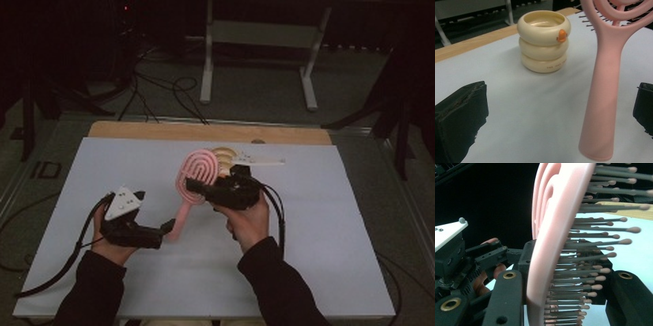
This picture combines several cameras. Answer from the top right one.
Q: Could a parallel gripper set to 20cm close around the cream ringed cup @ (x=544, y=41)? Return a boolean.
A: true
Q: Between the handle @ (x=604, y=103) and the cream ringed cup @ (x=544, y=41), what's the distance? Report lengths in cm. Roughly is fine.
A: Roughly 17cm in a straight line.
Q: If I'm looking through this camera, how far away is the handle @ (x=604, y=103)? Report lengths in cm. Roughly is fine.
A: Looks like 12cm.
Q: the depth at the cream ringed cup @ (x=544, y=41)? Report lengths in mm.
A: 259mm or so.
